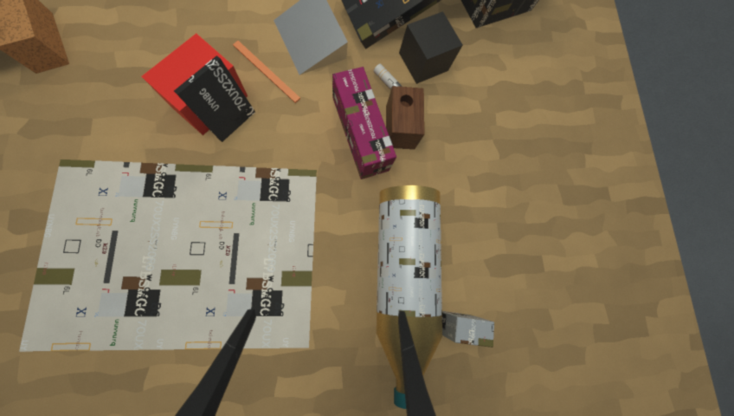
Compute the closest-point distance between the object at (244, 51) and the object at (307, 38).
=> Around 2.4 centimetres.
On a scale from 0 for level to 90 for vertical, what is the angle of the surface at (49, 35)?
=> Around 90°.
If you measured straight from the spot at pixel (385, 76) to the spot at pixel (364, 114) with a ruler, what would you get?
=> Around 9.3 centimetres.
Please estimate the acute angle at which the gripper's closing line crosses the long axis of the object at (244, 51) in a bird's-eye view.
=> Around 42°.
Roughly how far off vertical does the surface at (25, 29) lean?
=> Around 90°.
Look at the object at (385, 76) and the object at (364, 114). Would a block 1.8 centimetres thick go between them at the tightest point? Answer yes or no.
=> Yes.
